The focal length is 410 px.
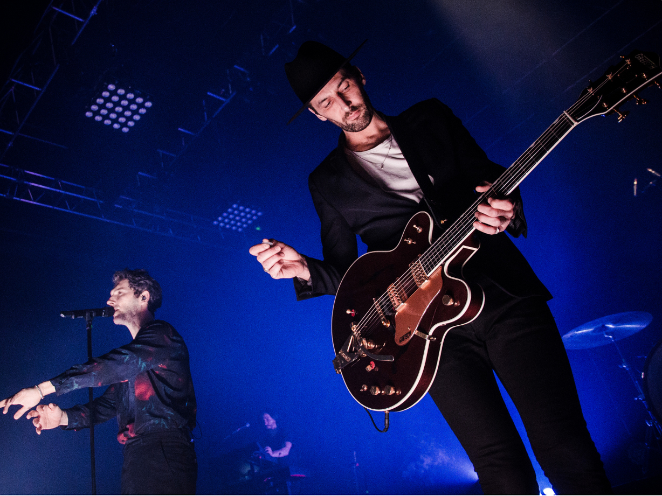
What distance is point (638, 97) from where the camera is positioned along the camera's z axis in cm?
158

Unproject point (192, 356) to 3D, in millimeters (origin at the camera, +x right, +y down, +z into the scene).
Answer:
(-2858, 2240, 8389)

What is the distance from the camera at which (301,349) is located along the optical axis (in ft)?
29.9

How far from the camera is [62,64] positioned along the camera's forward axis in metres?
5.65

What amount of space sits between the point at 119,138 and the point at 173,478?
5742mm

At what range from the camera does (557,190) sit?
721cm

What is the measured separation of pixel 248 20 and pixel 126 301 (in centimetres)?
436

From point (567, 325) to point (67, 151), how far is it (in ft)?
29.4

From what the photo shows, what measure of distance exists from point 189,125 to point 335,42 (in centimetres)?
288

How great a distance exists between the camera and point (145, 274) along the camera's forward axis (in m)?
4.56

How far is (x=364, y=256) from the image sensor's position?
2.15 meters

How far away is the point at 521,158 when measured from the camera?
1652mm

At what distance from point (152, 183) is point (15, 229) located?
8.45ft

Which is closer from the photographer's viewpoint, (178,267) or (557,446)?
(557,446)

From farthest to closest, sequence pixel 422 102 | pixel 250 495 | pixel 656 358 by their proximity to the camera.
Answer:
pixel 250 495 → pixel 656 358 → pixel 422 102

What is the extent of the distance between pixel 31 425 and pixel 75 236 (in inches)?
142

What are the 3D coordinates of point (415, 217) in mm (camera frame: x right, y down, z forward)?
(407, -146, 1982)

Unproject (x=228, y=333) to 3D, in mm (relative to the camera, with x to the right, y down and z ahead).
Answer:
(-2241, 1866, 8943)

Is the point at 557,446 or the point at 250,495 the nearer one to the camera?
the point at 557,446

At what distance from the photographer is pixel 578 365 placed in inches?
271

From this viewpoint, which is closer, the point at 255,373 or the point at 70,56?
the point at 70,56

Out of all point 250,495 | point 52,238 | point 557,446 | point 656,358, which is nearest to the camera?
point 557,446

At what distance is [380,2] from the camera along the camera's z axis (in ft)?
20.1
